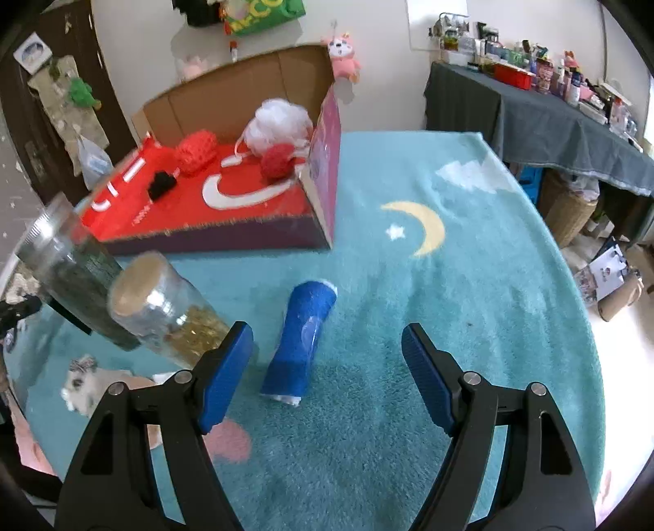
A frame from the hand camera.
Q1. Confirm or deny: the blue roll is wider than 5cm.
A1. no

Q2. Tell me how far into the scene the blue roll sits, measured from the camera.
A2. 13.7cm

